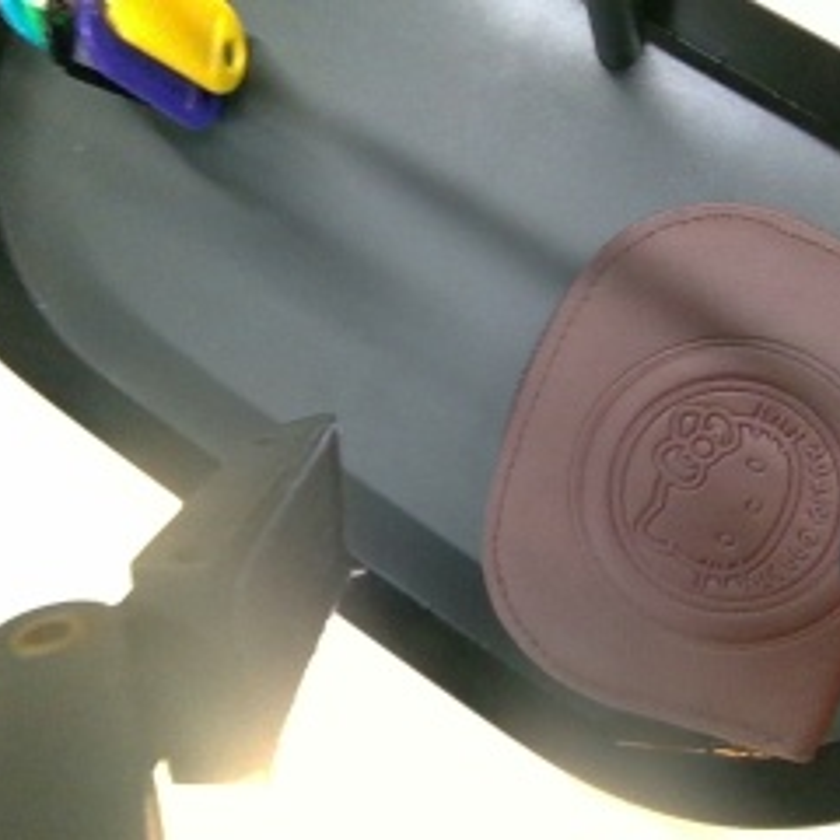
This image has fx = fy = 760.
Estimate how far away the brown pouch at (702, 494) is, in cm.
15.6
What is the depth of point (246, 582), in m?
0.069
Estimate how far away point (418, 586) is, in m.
0.191
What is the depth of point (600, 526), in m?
0.159
